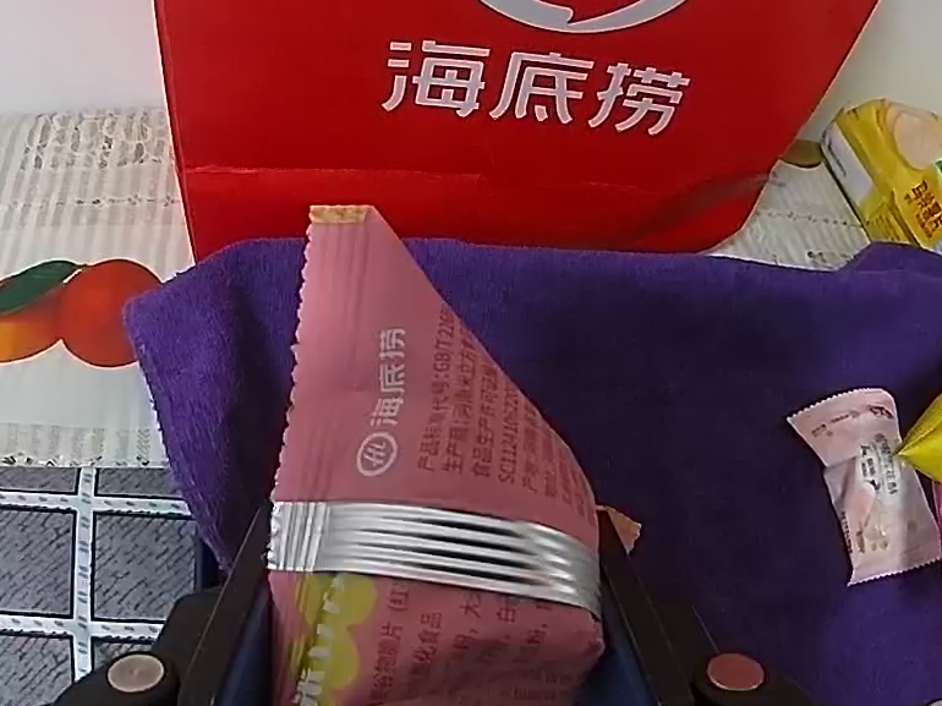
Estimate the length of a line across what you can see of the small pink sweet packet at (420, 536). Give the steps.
Physical size ≈ 4.1 cm
Opposite edges: (271, 525), (596, 551)
Size in pixels = √((596 - 271)² + (551 - 525)²) = 326 px
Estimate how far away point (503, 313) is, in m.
0.250
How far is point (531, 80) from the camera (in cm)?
21.7
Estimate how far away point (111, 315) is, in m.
0.257
